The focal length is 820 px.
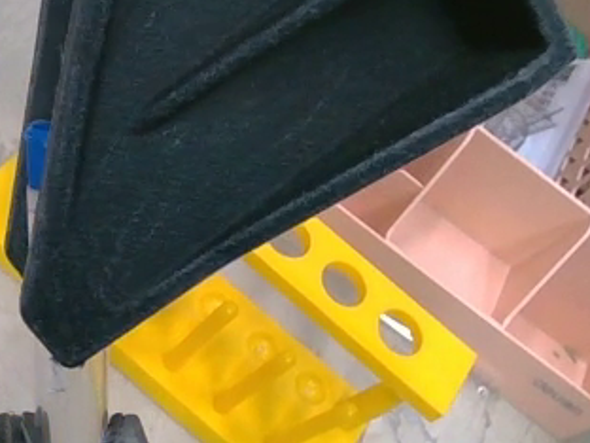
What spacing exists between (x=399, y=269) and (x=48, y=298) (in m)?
0.36

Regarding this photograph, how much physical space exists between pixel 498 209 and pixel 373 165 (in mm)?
387

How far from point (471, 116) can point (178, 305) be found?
0.31 m

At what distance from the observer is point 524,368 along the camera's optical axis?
0.48 meters

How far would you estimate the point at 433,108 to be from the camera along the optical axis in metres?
0.12

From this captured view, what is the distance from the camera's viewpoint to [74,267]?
112 millimetres

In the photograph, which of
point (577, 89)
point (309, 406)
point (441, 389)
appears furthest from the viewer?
point (577, 89)

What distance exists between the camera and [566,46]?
0.11m

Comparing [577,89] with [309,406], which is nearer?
[309,406]

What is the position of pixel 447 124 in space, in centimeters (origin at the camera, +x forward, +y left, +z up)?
(11.4, -1.9, 1.2)

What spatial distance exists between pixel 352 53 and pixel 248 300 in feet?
0.99

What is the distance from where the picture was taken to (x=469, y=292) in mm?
496

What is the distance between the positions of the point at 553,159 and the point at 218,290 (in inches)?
9.60

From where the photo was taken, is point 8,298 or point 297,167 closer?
point 297,167

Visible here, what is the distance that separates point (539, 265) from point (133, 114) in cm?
40.4

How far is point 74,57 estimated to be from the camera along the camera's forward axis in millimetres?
105

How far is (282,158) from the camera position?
4.58 inches

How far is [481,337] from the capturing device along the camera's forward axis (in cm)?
47.6

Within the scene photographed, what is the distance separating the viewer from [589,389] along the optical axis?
1.691ft

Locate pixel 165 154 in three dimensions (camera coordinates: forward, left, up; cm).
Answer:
(11.2, 1.8, 0.9)

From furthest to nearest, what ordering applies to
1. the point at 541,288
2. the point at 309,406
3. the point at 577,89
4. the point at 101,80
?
the point at 577,89, the point at 541,288, the point at 309,406, the point at 101,80

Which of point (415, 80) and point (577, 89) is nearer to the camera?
point (415, 80)

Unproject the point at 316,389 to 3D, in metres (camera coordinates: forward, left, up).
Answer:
(0.403, -0.009, -0.082)
